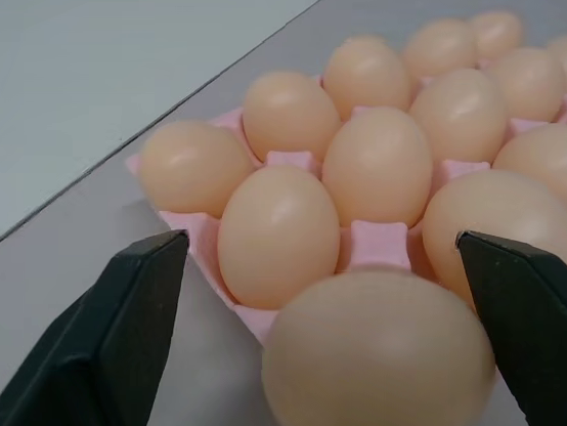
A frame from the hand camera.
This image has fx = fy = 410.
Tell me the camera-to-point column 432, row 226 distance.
roughly 11.7 centimeters

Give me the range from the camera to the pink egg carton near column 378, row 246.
roughly 12.1 centimeters

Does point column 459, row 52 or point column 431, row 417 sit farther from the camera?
point column 459, row 52

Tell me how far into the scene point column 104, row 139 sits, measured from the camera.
roughly 21.4 centimeters

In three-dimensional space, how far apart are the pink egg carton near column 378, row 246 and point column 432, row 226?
roughly 1.7 centimeters

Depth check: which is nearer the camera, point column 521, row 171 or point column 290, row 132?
point column 521, row 171

